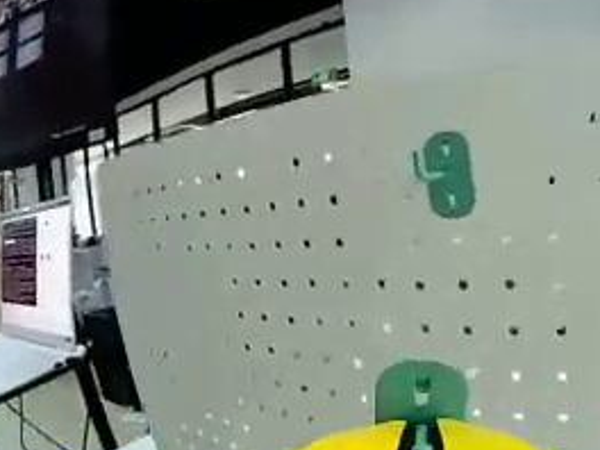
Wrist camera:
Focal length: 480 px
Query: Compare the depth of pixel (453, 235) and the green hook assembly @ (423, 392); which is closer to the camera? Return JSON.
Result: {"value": "green hook assembly @ (423, 392)"}
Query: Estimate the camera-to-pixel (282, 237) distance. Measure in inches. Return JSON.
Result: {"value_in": 13}
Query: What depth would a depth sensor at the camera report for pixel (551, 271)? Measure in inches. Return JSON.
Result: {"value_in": 8}
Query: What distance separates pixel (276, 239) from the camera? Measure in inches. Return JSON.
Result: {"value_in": 13}
